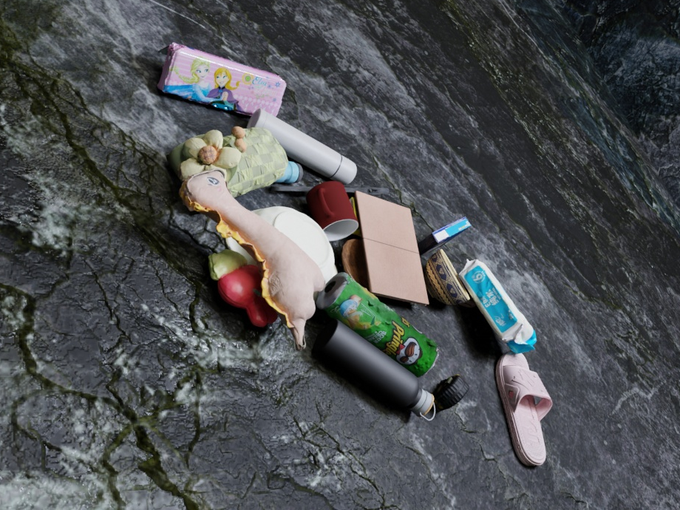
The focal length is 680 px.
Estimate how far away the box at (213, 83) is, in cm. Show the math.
Opposite edges: (163, 65), (281, 102)
Real size across the line of sight ~ 22.2 cm
Size in the image = sqrt((281 - 163)**2 + (102 - 65)**2) = 124 px
Depth = focal length * real size / size in the image = 680 * 22.2 / 124 = 121.7 cm
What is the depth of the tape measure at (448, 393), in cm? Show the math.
Opposite edges: (434, 401), (468, 385)
Real size across the line of sight ~ 6.5 cm
Size in the image = sqrt((468 - 434)**2 + (401 - 385)**2) = 38 px
Depth = focal length * real size / size in the image = 680 * 6.5 / 38 = 116.3 cm
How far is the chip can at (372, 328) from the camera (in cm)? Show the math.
Opposite edges: (325, 286), (435, 361)
Real size across the line of sight ~ 21.8 cm
Size in the image = sqrt((435 - 325)**2 + (361 - 286)**2) = 133 px
Depth = focal length * real size / size in the image = 680 * 21.8 / 133 = 111.5 cm
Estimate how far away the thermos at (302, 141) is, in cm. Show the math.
Opposite edges: (250, 118), (354, 178)
Real size across the line of sight ~ 22.7 cm
Size in the image = sqrt((354 - 250)**2 + (178 - 118)**2) = 120 px
Depth = focal length * real size / size in the image = 680 * 22.7 / 120 = 128.6 cm
